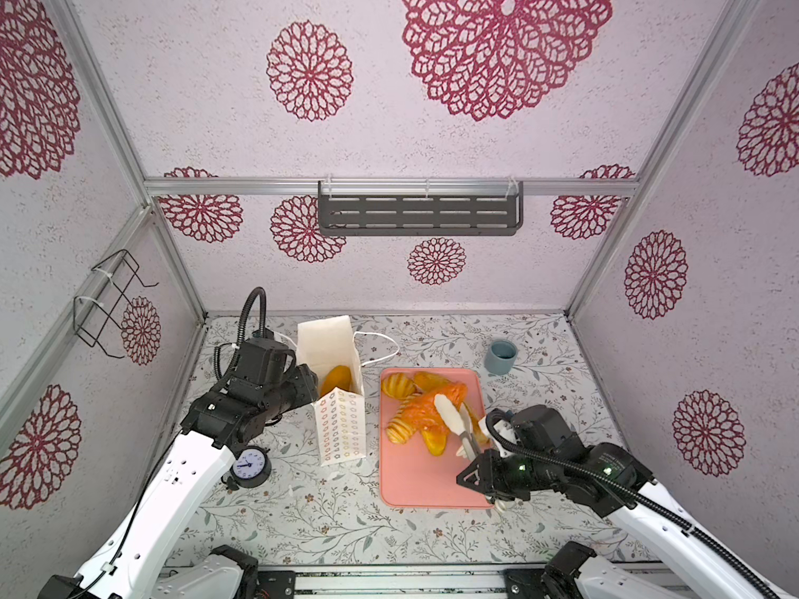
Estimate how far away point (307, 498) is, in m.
0.873
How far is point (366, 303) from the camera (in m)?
1.274
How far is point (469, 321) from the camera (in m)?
1.225
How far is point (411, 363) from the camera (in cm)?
112.2
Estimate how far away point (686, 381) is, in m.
0.845
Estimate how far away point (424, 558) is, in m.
0.797
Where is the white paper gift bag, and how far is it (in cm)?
(340, 416), 80.1 cm
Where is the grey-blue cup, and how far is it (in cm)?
(500, 357), 104.9 cm
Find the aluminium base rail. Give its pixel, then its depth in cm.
(527, 590), 75.1 cm
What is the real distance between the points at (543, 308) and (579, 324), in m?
0.127
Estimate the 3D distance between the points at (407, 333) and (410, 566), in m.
0.637
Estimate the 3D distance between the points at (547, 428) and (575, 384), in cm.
62.3
